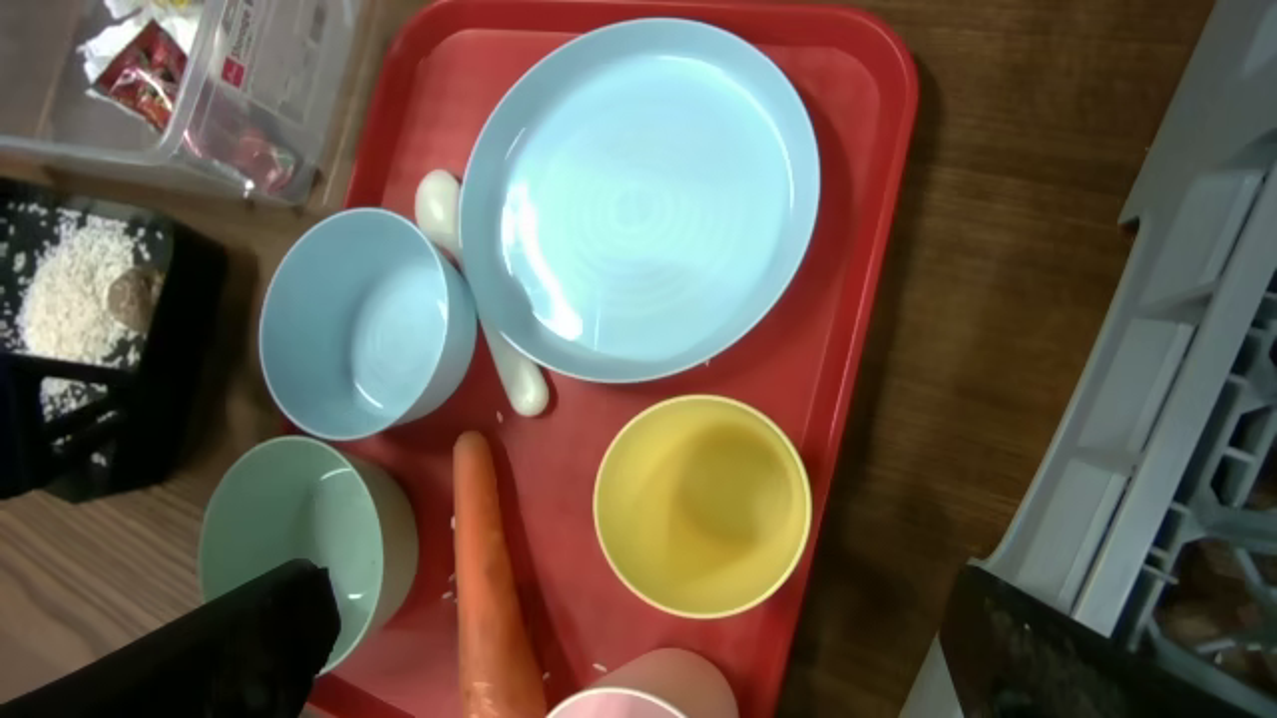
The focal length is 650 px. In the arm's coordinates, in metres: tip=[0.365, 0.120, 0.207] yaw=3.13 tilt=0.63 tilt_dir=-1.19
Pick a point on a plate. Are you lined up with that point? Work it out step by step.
Plate: pixel (639, 190)
Spot straight below the gripper: (757, 502)
Error right in the picture ≈ -0.057 m
Error up in the picture ≈ 0.154 m
Picture right, in the arm's axes = (cos(yaw), sin(yaw)) = (cos(3.13), sin(3.13)) = (-1.000, 0.012)
Picture up, in the arm's axes = (-sin(yaw), cos(yaw)) = (-0.012, -1.000)
Move = error right × picture right + error up × picture up = -0.057 × (-1.000, 0.012) + 0.154 × (-0.012, -1.000) = (0.055, -0.155) m
Target = tip + move = (0.365, 0.120) + (0.055, -0.155) = (0.420, -0.035) m
Length of the move = √(0.055² + (-0.155)²) = 0.164 m
Lined up (within 0.02 m)? 0.164 ≥ 0.02, so no
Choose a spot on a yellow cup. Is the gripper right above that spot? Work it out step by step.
Yellow cup: pixel (703, 505)
Spot straight below the gripper: (757, 502)
Error right in the picture ≈ -0.024 m
Error up in the picture ≈ -0.002 m
Picture right, in the arm's axes = (cos(yaw), sin(yaw)) = (cos(3.13), sin(3.13)) = (-1.000, 0.012)
Picture up, in the arm's axes = (-sin(yaw), cos(yaw)) = (-0.012, -1.000)
Move = error right × picture right + error up × picture up = -0.024 × (-1.000, 0.012) + (-0.002) × (-0.012, -1.000) = (0.024, 0.002) m
Target = tip + move = (0.365, 0.120) + (0.024, 0.002) = (0.389, 0.122) m
Length of the move = √(0.024² + 0.002²) = 0.024 m
Lined up (within 0.02 m)? 0.024 ≥ 0.02, so no
